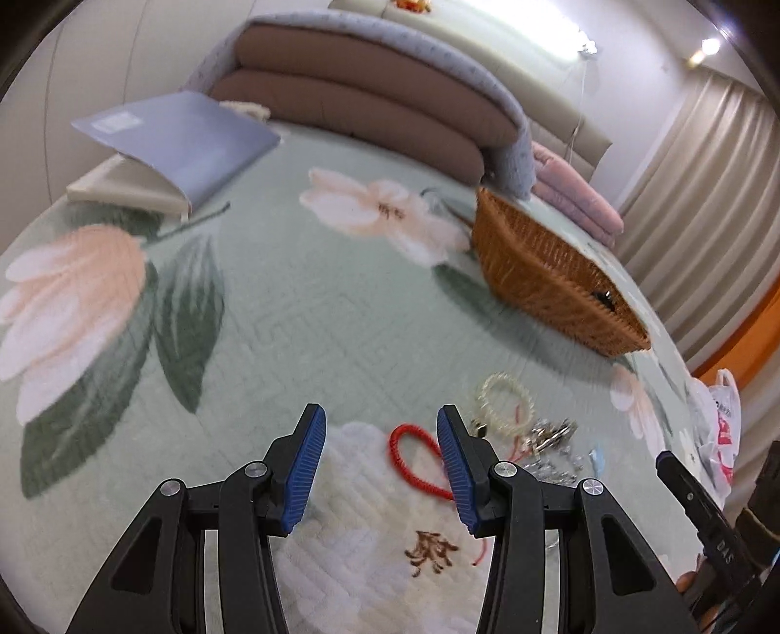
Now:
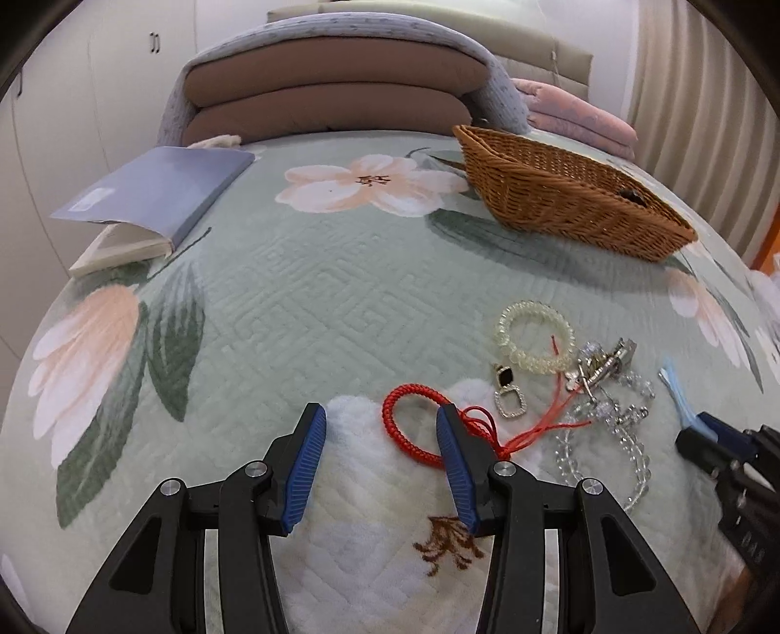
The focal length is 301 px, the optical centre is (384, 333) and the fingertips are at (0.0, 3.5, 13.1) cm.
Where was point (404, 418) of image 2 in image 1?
[404, 450]
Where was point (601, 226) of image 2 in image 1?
[572, 319]
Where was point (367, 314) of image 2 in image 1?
[379, 351]
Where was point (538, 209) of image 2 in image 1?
[528, 292]
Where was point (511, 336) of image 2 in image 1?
[489, 400]
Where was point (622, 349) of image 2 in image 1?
[567, 428]
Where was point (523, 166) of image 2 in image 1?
[527, 250]
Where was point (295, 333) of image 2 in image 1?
[315, 351]
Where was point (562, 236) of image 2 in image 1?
[538, 318]
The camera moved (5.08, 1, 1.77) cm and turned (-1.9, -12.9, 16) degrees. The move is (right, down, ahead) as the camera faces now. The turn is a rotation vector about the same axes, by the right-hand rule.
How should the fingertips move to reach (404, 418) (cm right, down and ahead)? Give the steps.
Match in image 1: (404, 450)
Lens distortion: small
With the camera's turn undone = (404, 450) rotated by (1.9, 12.9, -16) degrees = (505, 425)
Parallax in x = 505 - 404 = 101 px
Pixels from centre = 505 - 384 = 121 px
Depth = (focal length × move right - pixels from centre × move ahead) / parallax = (301 × 5.08 - 121 × 1.77) / 101 = (1529.08 - 214.17) / 101 = 1314.91 / 101 = 13.0 cm
Right of the camera = (x - centre x) × depth / focal length = (404 - 384) × 13.0 / 301 = 0.9 cm
Down from the camera = (y - centre y) × depth / focal length = (418 - 333) × 13.0 / 301 = 3.7 cm
Offset = (right, down, depth) - fingertips = (0.9, 3.7, 13.0) - (0.0, 3.5, 13.1) = (0.9, 0.2, -0.1) cm
Between the fingers? yes
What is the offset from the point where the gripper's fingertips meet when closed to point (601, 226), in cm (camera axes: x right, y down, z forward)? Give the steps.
Match in image 1: (572, 319)
Lens distortion: too large to triangulate
Estimated depth ≈ 21.3 cm
Right of the camera ≈ 20.2 cm
Down from the camera ≈ -10.0 cm
Offset = (right, down, depth) - fingertips = (20.2, -10.0, 21.3) - (0.0, 3.5, 13.1) = (20.2, -13.5, 8.2) cm
Between the fingers? no
